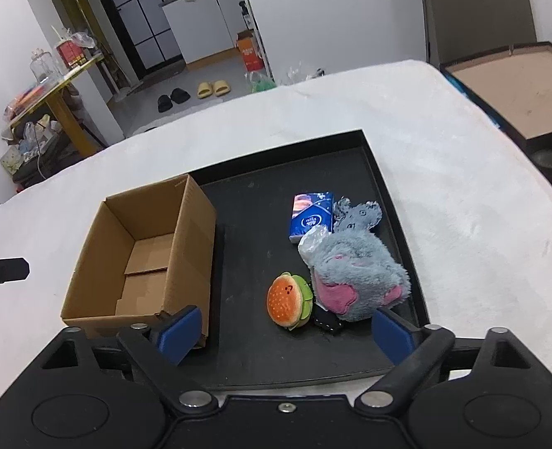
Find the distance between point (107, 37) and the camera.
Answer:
249.7 centimetres
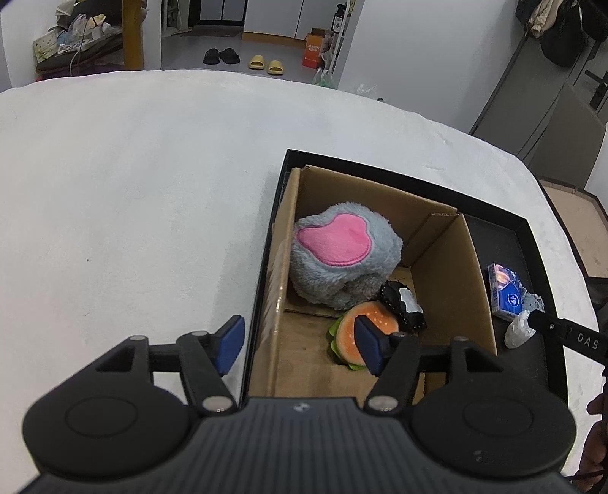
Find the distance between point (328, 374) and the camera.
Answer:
21.1 centimetres
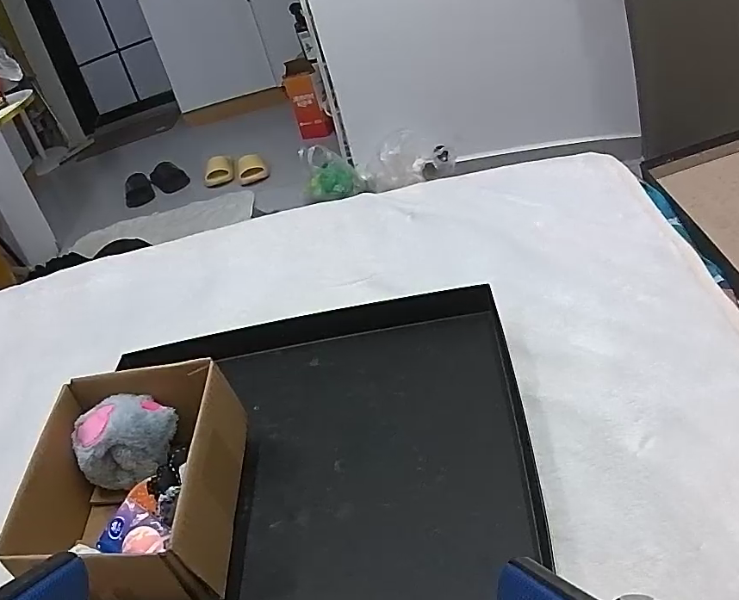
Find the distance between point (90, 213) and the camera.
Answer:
237.7 centimetres
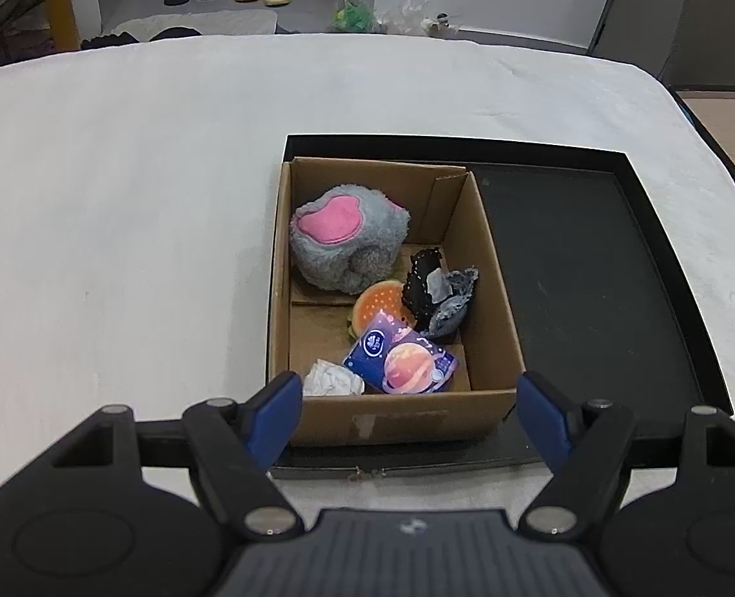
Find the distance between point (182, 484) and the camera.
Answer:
30.7 centimetres
